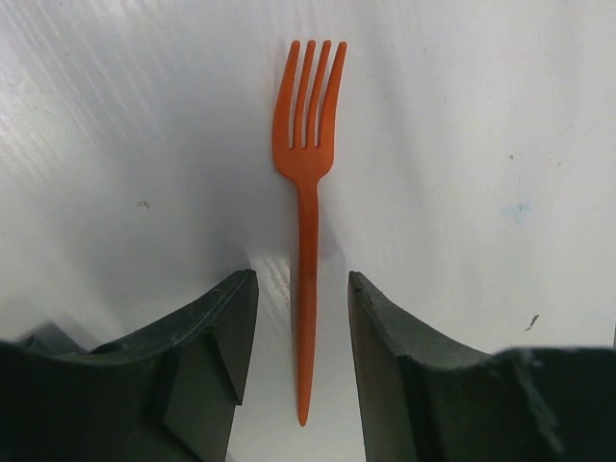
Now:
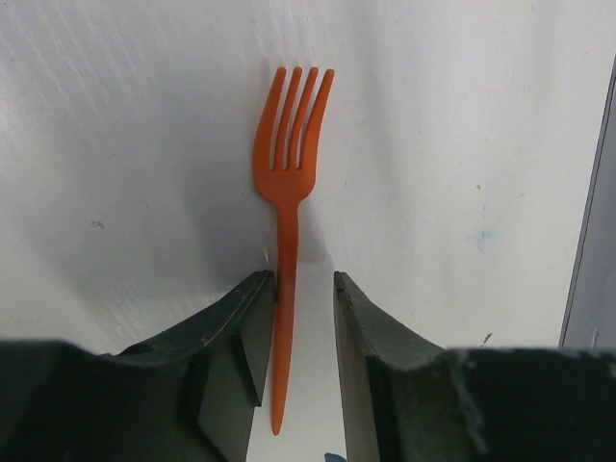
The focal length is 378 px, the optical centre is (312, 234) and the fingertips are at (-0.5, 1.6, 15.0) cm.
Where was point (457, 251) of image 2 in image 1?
[492, 226]
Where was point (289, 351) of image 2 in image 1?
[313, 340]
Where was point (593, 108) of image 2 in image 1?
out of view
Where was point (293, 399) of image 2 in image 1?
[317, 391]
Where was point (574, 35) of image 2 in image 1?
out of view
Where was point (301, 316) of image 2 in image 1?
[324, 305]
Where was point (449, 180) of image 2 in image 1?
[478, 151]
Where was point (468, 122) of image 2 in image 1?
[492, 90]
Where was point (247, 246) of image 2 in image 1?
[269, 227]
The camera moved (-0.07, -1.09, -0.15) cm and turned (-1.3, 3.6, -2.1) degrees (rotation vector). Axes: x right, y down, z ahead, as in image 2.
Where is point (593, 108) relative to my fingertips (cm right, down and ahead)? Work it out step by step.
In image 1: out of view, so can't triangulate
Estimated depth ≈ 17.6 cm
Right of the camera ≈ 13.3 cm
Down from the camera ≈ -6.0 cm
Offset = (right, down, depth) − fingertips = (13.3, -6.0, 17.6) − (-0.5, 1.6, 15.0) = (13.8, -7.6, 2.6) cm
Between the fingers? no
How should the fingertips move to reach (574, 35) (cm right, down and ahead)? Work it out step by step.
In image 1: out of view, so can't triangulate
Estimated depth ≈ 15.3 cm
Right of the camera ≈ 10.8 cm
Down from the camera ≈ -8.2 cm
Offset = (right, down, depth) − fingertips = (10.8, -8.2, 15.3) − (-0.5, 1.6, 15.0) = (11.3, -9.8, 0.3) cm
Between the fingers? no
